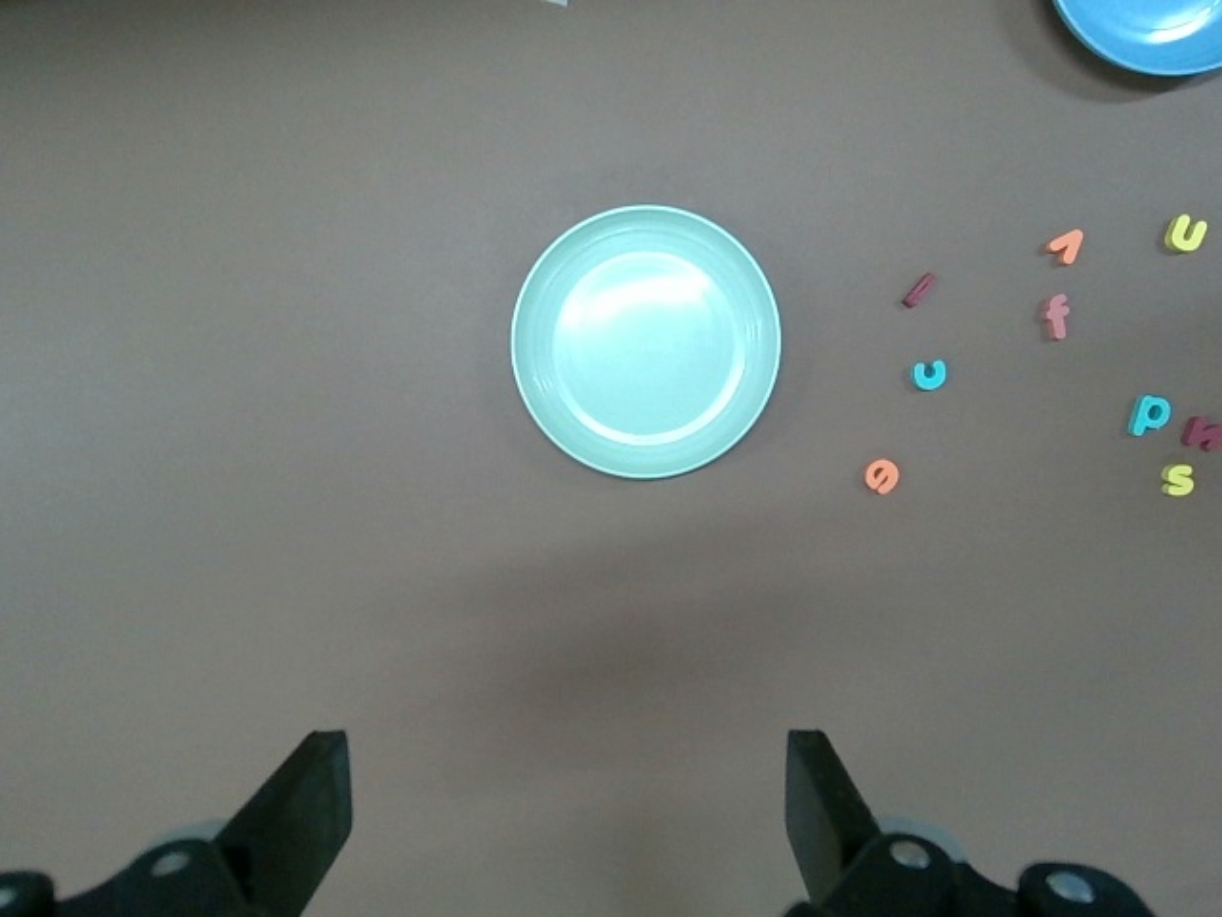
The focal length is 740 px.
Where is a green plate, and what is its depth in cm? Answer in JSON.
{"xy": [646, 323], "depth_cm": 55.7}
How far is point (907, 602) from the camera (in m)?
0.590
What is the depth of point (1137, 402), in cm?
57.1
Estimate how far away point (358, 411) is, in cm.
57.1
